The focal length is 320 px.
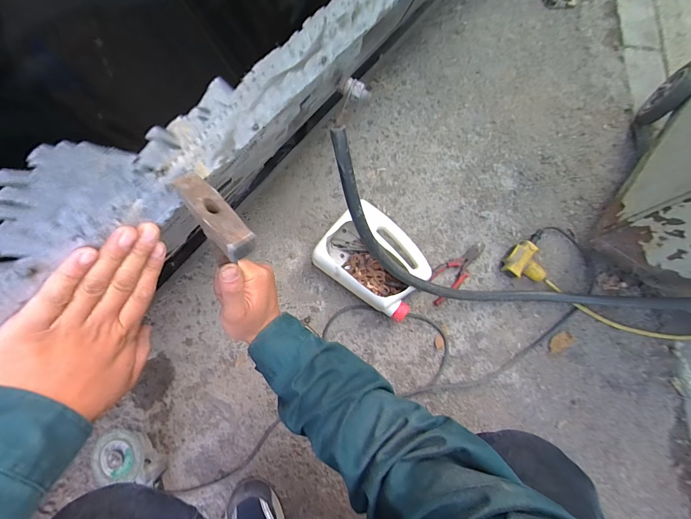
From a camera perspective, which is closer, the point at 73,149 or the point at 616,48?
the point at 73,149

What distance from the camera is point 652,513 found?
2.052 feet

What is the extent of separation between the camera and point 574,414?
66.8 centimetres

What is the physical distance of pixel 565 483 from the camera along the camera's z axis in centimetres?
32.1

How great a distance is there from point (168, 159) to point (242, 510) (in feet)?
2.047

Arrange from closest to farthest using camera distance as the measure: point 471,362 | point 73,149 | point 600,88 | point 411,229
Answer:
1. point 73,149
2. point 471,362
3. point 411,229
4. point 600,88

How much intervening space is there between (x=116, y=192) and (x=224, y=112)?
0.110 m

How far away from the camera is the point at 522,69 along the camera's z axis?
87.3 centimetres

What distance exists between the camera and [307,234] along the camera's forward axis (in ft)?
2.448

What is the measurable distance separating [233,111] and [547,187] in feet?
2.619

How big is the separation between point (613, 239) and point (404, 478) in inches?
23.89

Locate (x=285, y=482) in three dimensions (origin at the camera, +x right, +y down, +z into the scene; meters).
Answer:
(-0.118, 0.437, 0.626)

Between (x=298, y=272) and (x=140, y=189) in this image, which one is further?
(x=298, y=272)

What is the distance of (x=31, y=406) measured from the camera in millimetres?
224

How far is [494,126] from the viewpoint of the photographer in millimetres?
833

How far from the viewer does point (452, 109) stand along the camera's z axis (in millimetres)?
840

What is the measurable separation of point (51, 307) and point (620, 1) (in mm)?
1484

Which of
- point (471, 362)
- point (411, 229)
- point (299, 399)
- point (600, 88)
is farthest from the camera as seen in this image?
point (600, 88)

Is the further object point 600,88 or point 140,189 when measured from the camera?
point 600,88

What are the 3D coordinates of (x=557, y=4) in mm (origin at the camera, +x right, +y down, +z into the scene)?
(620, -745, 932)

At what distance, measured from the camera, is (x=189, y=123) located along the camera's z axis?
0.857 feet

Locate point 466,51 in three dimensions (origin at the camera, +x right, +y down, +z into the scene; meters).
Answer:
(0.337, -0.579, 0.890)

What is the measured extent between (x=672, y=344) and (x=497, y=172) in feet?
1.718
